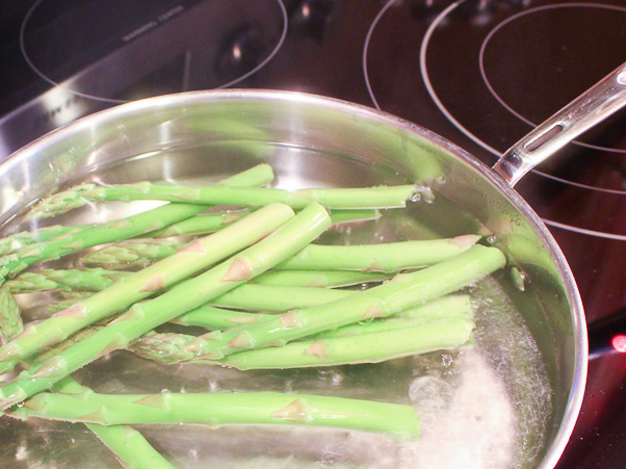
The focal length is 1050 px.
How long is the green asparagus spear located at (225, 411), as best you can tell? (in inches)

6.7 in

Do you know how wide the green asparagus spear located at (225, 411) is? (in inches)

0.5 in

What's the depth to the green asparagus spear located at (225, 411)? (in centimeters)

44.3 cm

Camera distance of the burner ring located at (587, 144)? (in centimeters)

58.1 cm

